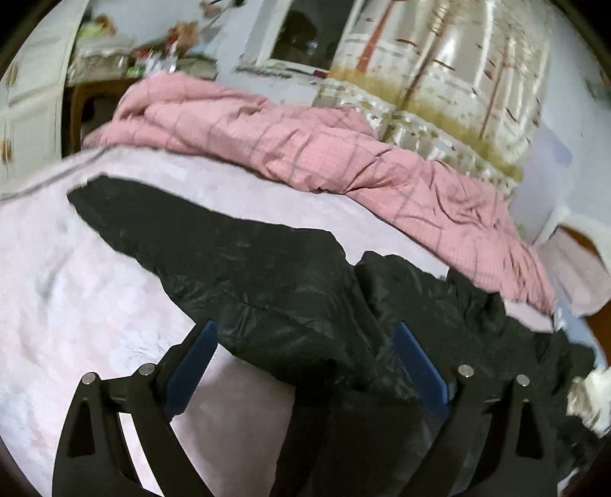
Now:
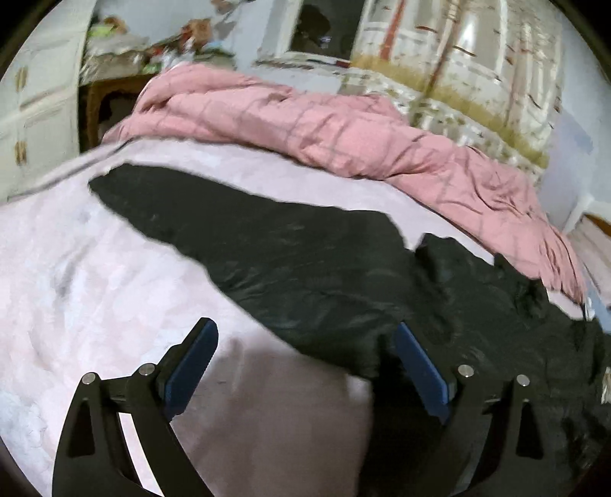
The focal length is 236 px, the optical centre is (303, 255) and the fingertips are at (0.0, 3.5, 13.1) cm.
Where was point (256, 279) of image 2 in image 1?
[202, 291]
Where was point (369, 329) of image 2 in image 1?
[291, 341]
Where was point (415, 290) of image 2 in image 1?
[344, 306]
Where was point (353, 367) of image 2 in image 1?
[278, 373]
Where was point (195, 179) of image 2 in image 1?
[161, 194]
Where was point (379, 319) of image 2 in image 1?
[298, 332]
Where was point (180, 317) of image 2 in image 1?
[140, 321]
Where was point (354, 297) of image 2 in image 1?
[280, 311]
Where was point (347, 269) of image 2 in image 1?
[281, 285]
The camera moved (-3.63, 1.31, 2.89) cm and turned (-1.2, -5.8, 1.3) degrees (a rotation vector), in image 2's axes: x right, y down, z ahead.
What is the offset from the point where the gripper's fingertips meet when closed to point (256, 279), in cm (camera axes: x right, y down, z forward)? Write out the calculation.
Same point in image 1: (202, 291)
Lens distortion: too large to triangulate
Depth by eye ≈ 19.2 cm
Right of the camera = (x - centre x) × depth / focal length = (256 - 303) × 19.2 / 236 = -3.8 cm
Down from the camera = (y - centre y) × depth / focal length = (279 - 255) × 19.2 / 236 = 2.0 cm
Offset = (right, down, depth) - fingertips = (-3.8, 2.0, 19.2) - (0.0, 3.5, 13.1) = (-3.8, -1.5, 6.1) cm
Would closing now pinch that exact spot? no
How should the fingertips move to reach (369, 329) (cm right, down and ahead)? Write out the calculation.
Same point in image 1: (291, 341)
Lens distortion: too large to triangulate
Depth by eye ≈ 16.3 cm
Right of the camera ≈ 4.9 cm
Down from the camera ≈ 5.5 cm
Offset = (right, down, depth) - fingertips = (4.9, 5.5, 16.3) - (0.0, 3.5, 13.1) = (4.9, 2.0, 3.2) cm
Would closing now pinch that exact spot? no
